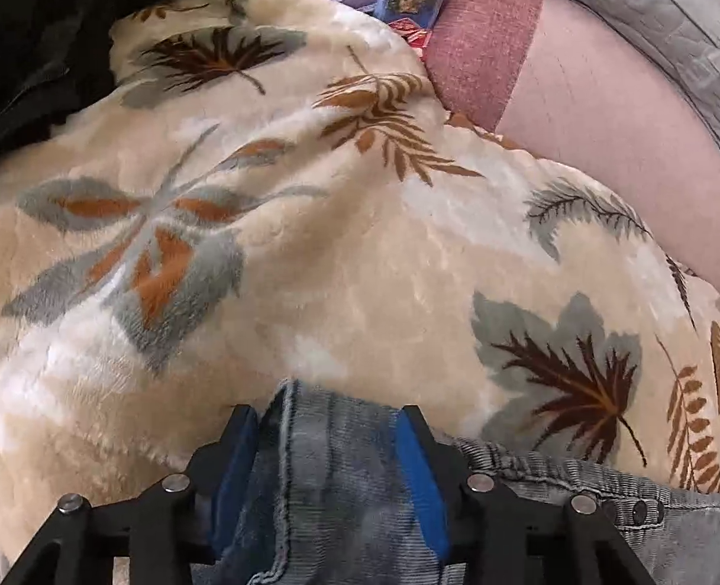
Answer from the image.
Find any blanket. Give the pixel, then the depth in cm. <265, 270>, 13.3 cm
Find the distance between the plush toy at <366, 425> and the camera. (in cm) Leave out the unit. not in view
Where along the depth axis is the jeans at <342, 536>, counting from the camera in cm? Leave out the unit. 8.8
